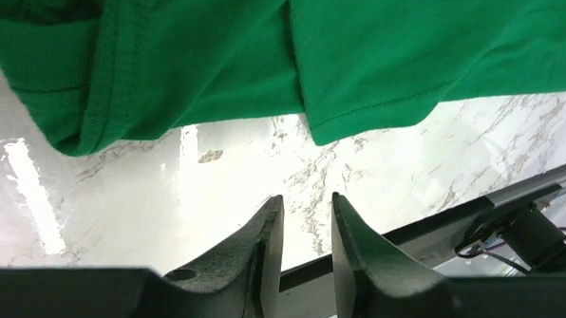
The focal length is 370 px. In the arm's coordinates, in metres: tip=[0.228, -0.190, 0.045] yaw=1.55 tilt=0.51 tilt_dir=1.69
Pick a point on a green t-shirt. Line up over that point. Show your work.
Green t-shirt: pixel (140, 32)
Going straight down, the gripper lands at: (263, 142)
Gap right in the picture ~ -0.037 m
Gap up in the picture ~ 0.072 m
Picture right, in the arm's axes = (cos(yaw), sin(yaw)) = (cos(1.55), sin(1.55)) = (0.021, 1.000)
Picture up, in the arm's axes = (-sin(yaw), cos(yaw)) = (-1.000, 0.021)
Move = gap right * picture right + gap up * picture up = -0.037 * (0.021, 1.000) + 0.072 * (-1.000, 0.021) = (-0.073, -0.035) m
New position = tip + move = (0.228, -0.190) + (-0.073, -0.035) = (0.155, -0.225) m
Length of the move = sqrt((-0.073)**2 + (-0.035)**2) = 0.081 m
Lined up already (within 0.02 m)? 0.081 >= 0.02, so no
